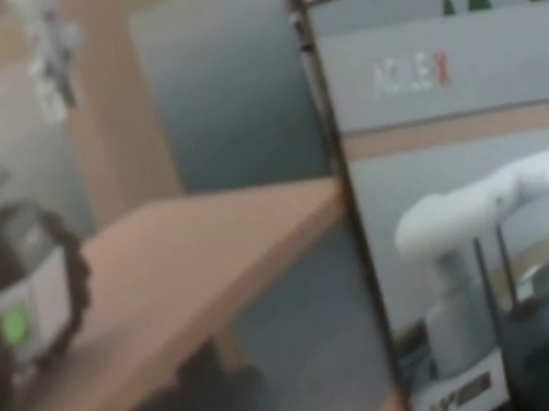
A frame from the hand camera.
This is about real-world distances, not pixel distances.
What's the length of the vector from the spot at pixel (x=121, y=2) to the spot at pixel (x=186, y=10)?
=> roughly 0.006 meters
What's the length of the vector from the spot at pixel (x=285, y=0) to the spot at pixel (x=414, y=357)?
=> roughly 0.036 meters
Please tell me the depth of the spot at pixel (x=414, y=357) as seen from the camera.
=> roughly 0.097 meters
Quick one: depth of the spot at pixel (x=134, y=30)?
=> roughly 0.081 meters
